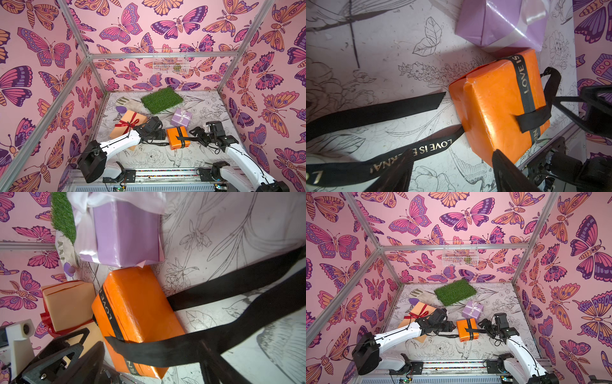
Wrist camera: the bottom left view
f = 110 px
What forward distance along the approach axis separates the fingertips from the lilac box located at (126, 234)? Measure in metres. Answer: 0.073 metres
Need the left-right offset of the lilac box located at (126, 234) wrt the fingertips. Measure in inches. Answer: 1.1 inches to the left
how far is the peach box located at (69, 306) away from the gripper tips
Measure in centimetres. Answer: 36.1 centimetres
